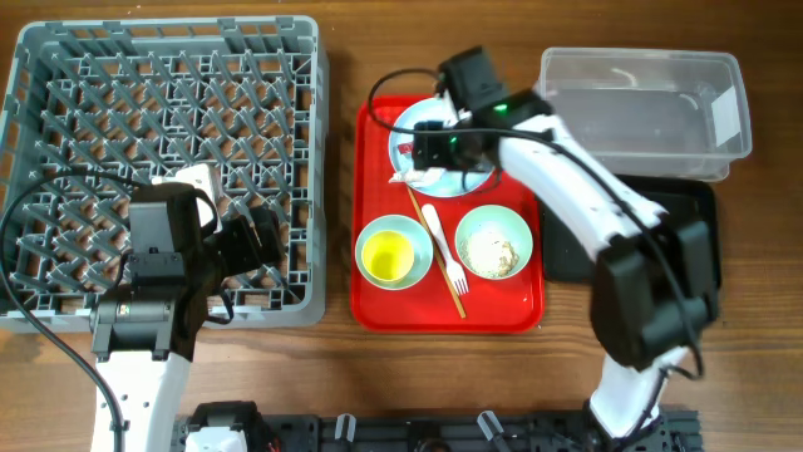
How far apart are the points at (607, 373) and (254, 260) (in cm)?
40.7
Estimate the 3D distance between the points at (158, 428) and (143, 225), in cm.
17.6
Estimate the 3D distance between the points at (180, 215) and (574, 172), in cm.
36.9
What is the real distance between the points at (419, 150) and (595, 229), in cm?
34.8
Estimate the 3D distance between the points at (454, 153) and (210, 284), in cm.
35.2
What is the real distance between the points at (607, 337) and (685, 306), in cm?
7.0
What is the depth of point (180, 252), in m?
0.522
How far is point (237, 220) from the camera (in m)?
0.638
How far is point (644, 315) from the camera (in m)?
0.475
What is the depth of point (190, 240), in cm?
54.7
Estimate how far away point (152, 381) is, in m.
0.456
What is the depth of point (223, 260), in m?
0.618
